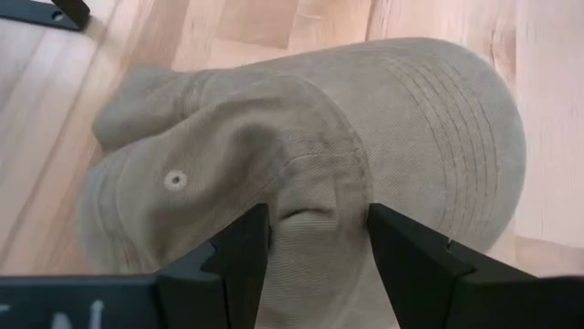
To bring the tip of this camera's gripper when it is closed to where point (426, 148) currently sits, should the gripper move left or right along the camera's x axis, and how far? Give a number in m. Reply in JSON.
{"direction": "right", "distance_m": 0.042}

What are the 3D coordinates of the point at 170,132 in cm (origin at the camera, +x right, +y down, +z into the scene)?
(-5.0, -1.4, 11.9)

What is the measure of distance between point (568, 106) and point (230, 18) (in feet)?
0.678

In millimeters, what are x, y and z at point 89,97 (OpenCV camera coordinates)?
(-118, -40, 169)

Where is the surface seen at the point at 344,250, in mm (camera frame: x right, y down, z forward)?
(18, 29, 105)

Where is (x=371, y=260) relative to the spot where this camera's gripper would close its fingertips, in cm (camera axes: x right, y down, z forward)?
(1.9, 1.6, 0.1)

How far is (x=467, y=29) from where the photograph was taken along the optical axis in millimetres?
182

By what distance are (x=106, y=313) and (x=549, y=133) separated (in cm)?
21.3

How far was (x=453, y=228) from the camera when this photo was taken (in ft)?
0.399

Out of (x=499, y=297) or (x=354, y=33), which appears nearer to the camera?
(x=499, y=297)

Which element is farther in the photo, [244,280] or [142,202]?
[142,202]

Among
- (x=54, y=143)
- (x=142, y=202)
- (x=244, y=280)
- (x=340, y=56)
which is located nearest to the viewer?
(x=244, y=280)

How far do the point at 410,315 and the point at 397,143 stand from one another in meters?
0.062

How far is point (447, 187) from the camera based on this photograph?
118 mm

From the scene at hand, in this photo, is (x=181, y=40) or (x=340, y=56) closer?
(x=340, y=56)

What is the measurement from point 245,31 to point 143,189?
11.7 centimetres

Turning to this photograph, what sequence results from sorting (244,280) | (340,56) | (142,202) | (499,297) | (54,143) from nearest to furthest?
(499,297) < (244,280) < (142,202) < (340,56) < (54,143)

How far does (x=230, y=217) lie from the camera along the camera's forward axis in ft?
0.376

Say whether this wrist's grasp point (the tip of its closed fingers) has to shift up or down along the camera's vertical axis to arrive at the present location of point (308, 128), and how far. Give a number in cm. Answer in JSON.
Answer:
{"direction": "up", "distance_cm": 3.3}

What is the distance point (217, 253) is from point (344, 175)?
0.178 feet

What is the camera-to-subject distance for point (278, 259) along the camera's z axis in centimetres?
10.1

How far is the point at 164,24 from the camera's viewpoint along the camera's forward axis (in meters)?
0.183

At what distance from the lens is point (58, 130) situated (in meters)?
0.163

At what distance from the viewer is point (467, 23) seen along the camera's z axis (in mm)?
184

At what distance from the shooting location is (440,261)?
0.063m

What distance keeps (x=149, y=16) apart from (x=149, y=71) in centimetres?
5.3

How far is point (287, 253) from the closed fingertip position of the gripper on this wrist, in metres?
0.018
